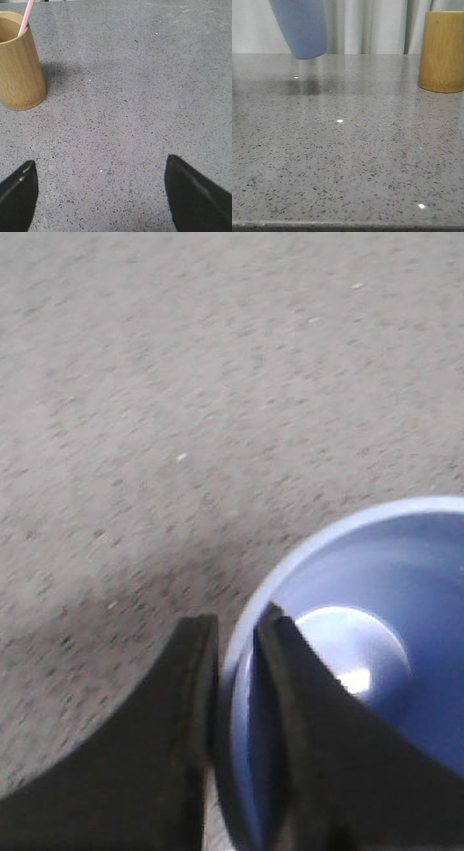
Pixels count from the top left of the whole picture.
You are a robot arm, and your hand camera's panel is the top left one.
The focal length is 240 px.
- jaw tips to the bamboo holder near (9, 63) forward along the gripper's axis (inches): 8
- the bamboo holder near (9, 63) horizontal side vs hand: left
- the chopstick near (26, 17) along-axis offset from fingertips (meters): 0.23
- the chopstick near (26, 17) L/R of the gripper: left
